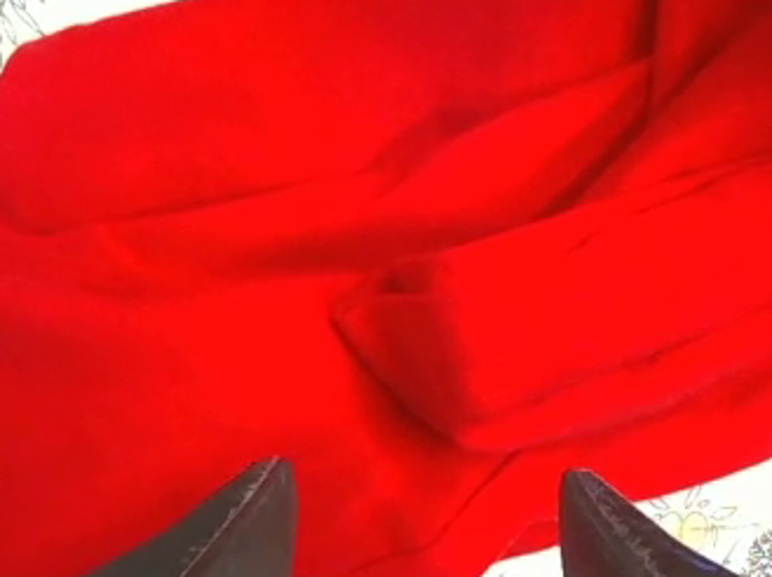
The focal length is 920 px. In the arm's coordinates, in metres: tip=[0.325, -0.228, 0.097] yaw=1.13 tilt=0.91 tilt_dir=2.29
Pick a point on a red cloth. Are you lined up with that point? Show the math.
Red cloth: at (594, 170)
Going straight down, the gripper lands at: (342, 457)
Error right in the picture ≈ 0.063 m
Error up in the picture ≈ 0.061 m
Picture right, in the arm's axes = (cos(yaw), sin(yaw)) = (cos(1.13), sin(1.13)) = (0.427, 0.904)
Picture up, in the arm's axes = (-sin(yaw), cos(yaw)) = (-0.904, 0.427)
Move = error right × picture right + error up × picture up = 0.063 × (0.427, 0.904) + 0.061 × (-0.904, 0.427) = (-0.028, 0.083) m
Target = tip + move = (0.325, -0.228) + (-0.028, 0.083) = (0.297, -0.145) m
Distance to move = √((-0.028)² + 0.083²) = 0.088 m
Lined up (within 0.02 m)? 0.088 ≥ 0.02, so no
